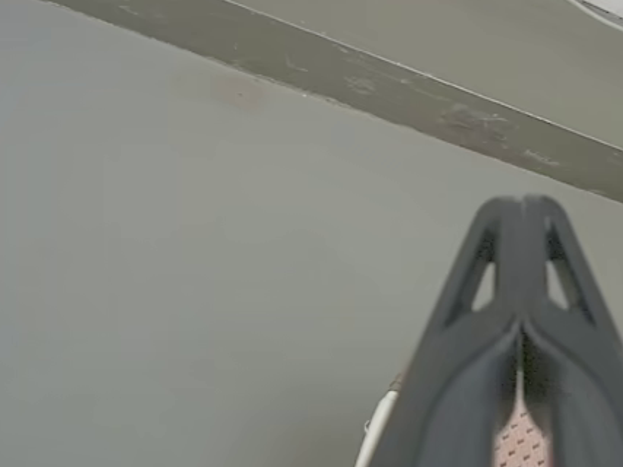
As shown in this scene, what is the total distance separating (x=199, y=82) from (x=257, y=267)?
0.23 meters

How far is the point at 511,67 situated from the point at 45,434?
58.3 centimetres

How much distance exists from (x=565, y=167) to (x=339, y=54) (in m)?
0.29

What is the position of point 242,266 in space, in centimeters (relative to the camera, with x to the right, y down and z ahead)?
(-5.5, 2.7, 63.5)

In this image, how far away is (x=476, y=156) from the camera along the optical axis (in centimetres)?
79.3

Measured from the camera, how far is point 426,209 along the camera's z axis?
725 mm

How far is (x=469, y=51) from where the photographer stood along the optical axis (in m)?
0.80

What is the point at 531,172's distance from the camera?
79.6 centimetres

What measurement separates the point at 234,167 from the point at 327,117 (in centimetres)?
12.8

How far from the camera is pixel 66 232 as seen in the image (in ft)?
2.04

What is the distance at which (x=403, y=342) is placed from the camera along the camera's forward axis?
621mm

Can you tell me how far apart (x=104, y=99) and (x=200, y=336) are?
0.865ft

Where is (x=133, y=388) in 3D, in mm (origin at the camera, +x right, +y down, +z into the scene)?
(-120, 108, 552)

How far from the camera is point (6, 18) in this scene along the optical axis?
755 mm

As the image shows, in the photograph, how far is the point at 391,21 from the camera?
0.80 m

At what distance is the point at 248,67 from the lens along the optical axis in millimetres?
785

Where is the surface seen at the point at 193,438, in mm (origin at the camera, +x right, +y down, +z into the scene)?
(-78, 141, 538)

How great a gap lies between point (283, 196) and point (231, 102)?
5.00 inches
